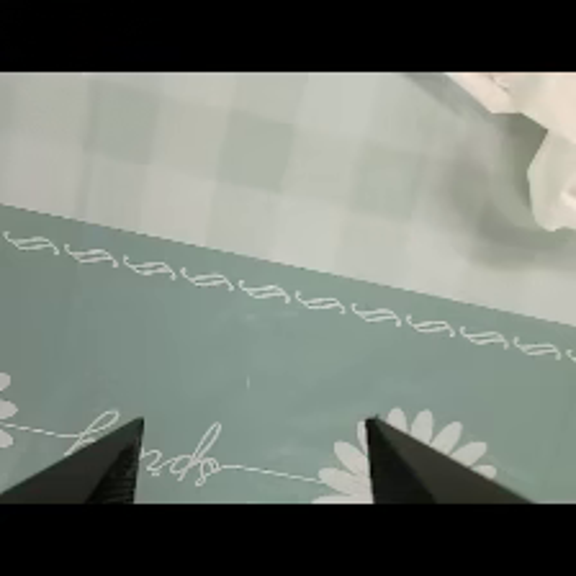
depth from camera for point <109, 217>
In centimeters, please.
35.1
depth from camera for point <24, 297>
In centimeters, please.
35.7
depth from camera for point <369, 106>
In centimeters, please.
34.0
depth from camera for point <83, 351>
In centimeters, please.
36.5
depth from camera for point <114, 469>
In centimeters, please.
16.2
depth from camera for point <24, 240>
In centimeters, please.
35.1
